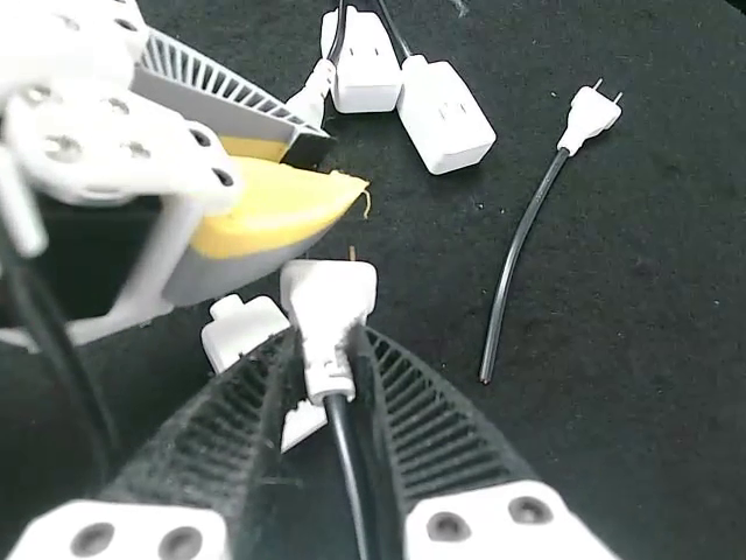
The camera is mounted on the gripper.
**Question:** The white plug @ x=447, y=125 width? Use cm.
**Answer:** 3.2 cm

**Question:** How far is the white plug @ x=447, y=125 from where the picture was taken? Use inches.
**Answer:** 9.1 in

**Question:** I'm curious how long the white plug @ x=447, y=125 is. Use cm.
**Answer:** 5.8 cm

